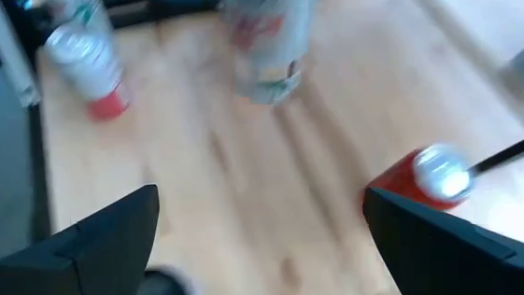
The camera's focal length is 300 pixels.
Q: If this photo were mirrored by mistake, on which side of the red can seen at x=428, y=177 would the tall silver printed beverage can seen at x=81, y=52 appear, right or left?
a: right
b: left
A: a
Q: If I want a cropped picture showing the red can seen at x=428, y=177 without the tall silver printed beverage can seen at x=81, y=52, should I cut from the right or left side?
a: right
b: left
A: b
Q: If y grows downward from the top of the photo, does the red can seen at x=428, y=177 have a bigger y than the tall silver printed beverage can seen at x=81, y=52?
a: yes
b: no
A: a
